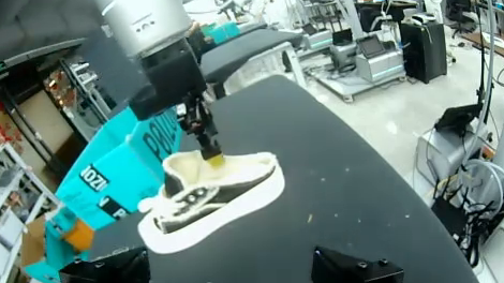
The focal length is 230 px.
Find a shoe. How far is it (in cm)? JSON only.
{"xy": [203, 195], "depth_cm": 31.3}
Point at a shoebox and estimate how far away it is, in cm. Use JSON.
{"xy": [117, 172], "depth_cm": 44.0}
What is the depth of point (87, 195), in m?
0.465
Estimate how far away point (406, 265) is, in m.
0.182
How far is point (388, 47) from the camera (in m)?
1.453
